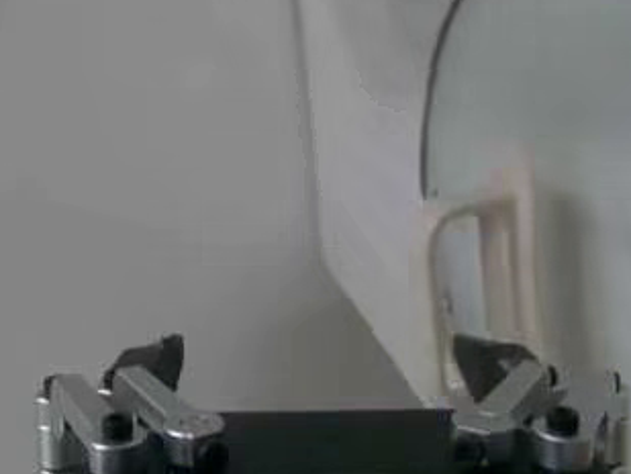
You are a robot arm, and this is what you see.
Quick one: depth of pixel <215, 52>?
64.1 cm
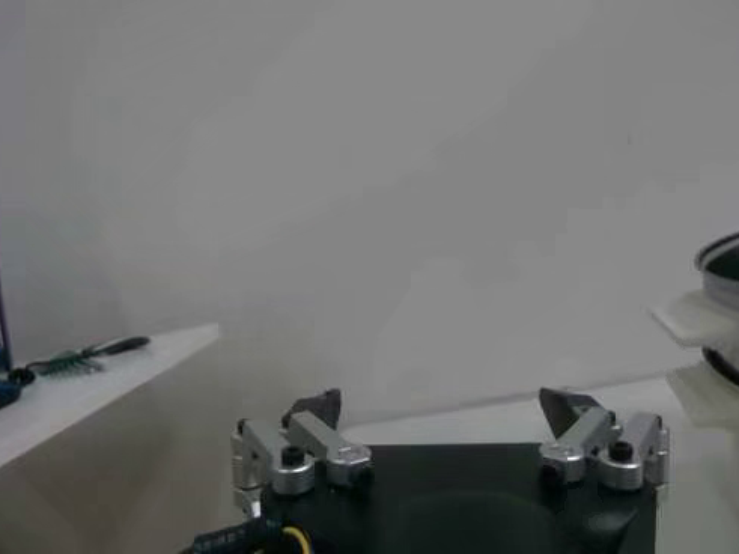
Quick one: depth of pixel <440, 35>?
62.8 cm
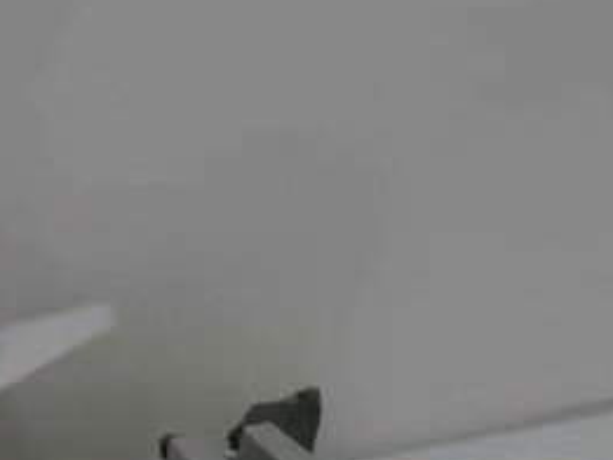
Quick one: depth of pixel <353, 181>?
66.5 cm
